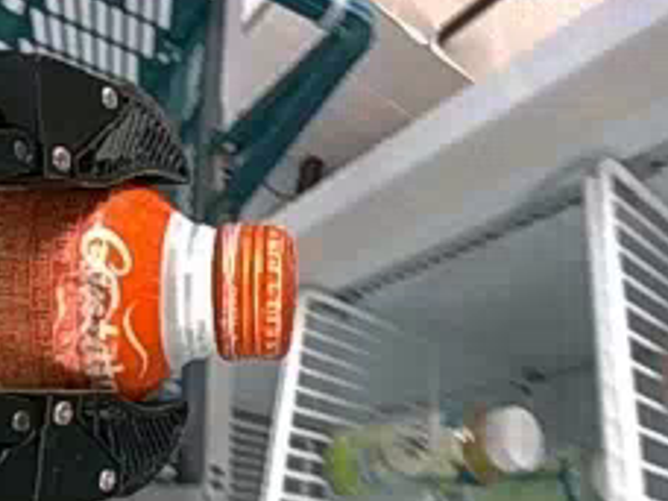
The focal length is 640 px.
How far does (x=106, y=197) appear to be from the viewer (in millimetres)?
156

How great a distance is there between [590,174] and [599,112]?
3.5cm

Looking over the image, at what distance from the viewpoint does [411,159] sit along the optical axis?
433 mm

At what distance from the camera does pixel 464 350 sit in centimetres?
66.5

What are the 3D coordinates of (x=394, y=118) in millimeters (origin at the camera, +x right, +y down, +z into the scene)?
(130, -278, 1357)

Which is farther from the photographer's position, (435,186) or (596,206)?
(435,186)

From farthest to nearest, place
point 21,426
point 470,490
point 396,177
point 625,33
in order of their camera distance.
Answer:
point 470,490 > point 396,177 > point 625,33 > point 21,426

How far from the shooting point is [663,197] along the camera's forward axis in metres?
0.399

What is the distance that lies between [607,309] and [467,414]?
14.5 centimetres

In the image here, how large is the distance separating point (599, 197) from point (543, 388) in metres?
0.394

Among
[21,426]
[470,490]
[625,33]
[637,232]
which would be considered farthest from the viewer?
[470,490]

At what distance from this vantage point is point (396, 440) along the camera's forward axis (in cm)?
44.7

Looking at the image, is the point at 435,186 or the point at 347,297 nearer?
the point at 435,186

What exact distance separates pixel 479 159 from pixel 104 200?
29.5 cm

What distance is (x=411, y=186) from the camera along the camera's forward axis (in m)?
0.443

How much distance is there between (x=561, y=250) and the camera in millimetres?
473

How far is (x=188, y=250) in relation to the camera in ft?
0.540

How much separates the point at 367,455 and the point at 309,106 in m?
0.299

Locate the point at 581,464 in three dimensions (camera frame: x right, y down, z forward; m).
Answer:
(0.188, 0.163, 0.461)

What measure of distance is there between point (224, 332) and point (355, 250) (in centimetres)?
35.9

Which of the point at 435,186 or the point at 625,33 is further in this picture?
the point at 435,186

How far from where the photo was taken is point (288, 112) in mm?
263

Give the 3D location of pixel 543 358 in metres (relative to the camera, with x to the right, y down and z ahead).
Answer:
(0.223, 0.115, 0.654)
